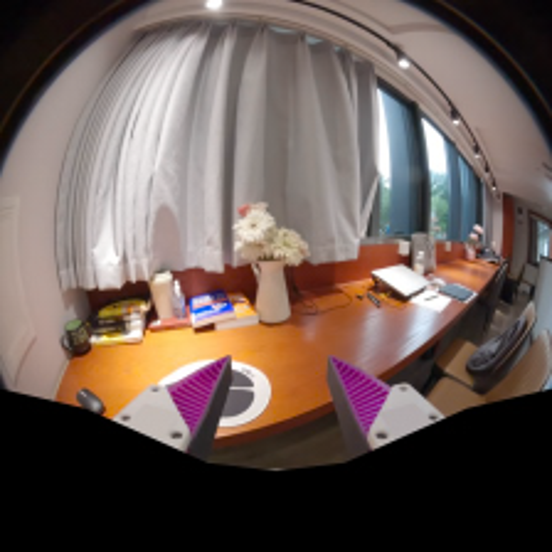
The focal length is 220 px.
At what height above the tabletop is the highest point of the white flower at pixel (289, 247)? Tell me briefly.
It reaches 30.8 centimeters.
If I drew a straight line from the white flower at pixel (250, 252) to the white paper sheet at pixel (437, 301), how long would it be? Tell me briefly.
roughly 91.9 centimeters
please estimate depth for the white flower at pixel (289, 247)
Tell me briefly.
63.6 centimeters from the camera.
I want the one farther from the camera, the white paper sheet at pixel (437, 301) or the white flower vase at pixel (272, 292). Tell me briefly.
My answer is the white paper sheet.
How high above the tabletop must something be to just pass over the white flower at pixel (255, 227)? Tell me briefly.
It reaches 36.9 centimeters.
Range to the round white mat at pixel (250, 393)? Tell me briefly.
42.4 centimeters from the camera.
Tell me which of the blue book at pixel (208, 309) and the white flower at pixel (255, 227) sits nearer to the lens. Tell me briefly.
The white flower.
